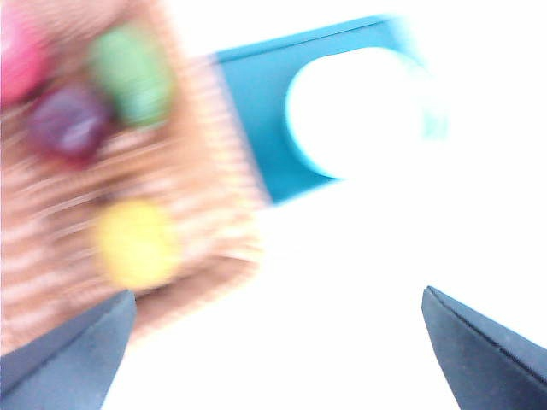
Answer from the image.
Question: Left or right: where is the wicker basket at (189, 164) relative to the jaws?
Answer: Left

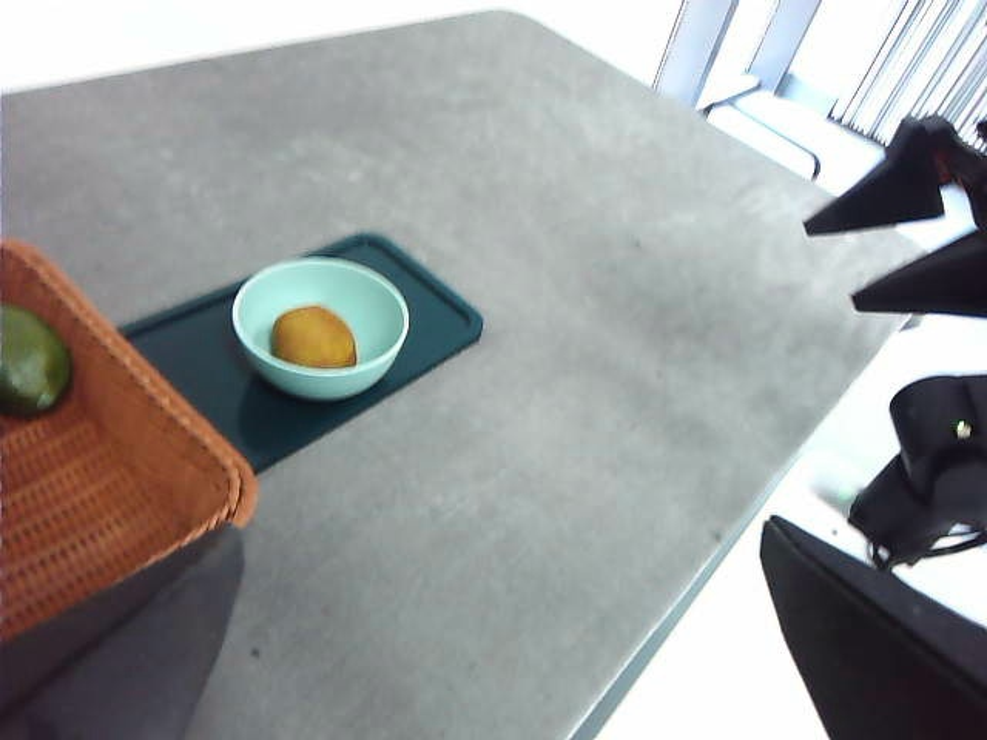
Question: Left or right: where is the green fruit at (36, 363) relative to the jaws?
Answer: Left

